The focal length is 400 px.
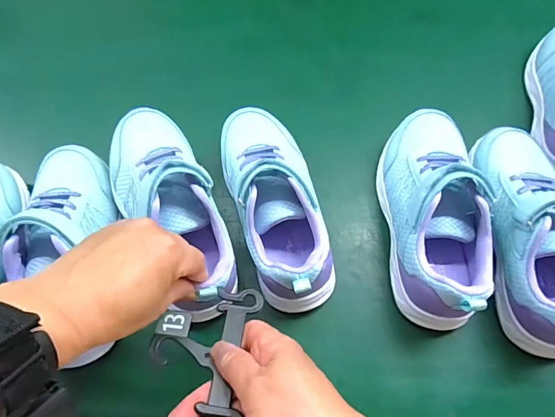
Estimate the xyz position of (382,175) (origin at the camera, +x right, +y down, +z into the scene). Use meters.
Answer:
(0.107, -0.034, 0.407)

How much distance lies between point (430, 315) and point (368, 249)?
0.085 meters

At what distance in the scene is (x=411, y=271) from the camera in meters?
0.331

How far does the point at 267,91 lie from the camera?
0.504m

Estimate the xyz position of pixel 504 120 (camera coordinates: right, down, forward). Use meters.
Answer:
(0.263, -0.102, 0.460)

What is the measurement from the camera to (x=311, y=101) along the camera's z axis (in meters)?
0.496

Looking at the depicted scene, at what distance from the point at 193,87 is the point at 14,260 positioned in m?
0.303

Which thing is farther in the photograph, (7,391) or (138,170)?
(138,170)

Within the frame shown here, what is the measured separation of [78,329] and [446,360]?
0.972 ft

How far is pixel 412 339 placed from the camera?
1.163 ft

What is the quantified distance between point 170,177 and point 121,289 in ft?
0.509

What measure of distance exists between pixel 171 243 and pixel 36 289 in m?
0.075

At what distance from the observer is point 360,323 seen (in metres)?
0.362

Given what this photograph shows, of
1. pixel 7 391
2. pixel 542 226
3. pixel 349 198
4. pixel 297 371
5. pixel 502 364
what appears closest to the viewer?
pixel 7 391

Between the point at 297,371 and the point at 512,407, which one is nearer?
the point at 297,371

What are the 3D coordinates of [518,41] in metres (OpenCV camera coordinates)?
(0.307, -0.213, 0.506)

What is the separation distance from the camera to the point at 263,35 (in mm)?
536

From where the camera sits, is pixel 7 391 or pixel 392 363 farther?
pixel 392 363

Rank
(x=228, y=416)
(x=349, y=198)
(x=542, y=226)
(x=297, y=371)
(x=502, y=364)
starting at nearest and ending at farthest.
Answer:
(x=297, y=371), (x=228, y=416), (x=542, y=226), (x=502, y=364), (x=349, y=198)

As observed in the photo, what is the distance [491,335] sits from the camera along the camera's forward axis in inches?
13.87

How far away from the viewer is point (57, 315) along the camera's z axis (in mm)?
203

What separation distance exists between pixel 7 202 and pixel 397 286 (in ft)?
1.252

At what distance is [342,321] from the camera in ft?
1.193
